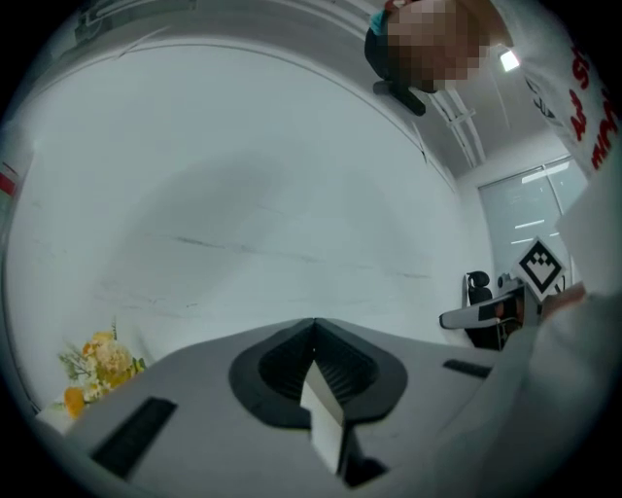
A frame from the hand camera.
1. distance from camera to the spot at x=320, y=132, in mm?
I'd say 444mm.
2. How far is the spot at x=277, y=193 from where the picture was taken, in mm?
Somewhere near 344mm.
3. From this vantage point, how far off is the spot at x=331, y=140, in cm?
About 46.2cm from the camera.
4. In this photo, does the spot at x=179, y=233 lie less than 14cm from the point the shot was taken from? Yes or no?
no
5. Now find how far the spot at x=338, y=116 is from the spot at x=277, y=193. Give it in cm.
Roughly 51.9cm.
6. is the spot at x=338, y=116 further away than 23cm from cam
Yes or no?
yes
